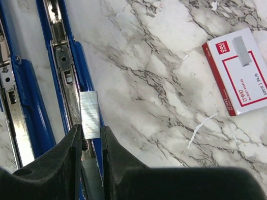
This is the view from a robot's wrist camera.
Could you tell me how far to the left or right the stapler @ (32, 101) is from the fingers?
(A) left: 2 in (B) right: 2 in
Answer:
(A)
